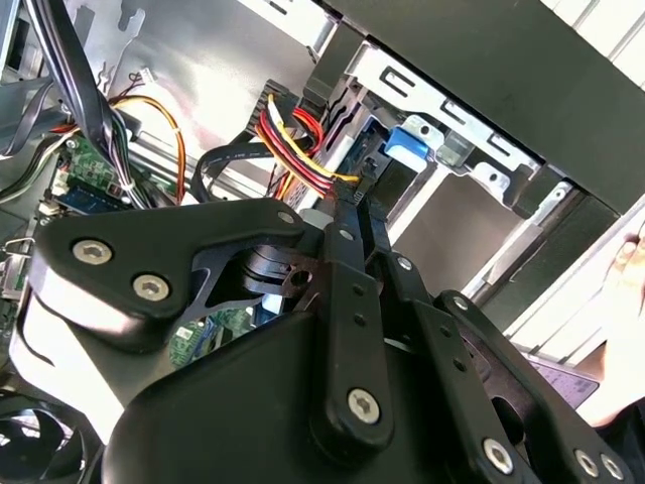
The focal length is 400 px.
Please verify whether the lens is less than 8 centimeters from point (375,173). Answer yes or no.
No

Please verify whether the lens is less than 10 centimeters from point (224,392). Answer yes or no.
Yes

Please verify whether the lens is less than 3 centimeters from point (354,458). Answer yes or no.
No

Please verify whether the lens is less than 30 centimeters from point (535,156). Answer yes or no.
Yes

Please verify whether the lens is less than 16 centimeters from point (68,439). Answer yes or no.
No

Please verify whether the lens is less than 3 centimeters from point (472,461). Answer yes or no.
No

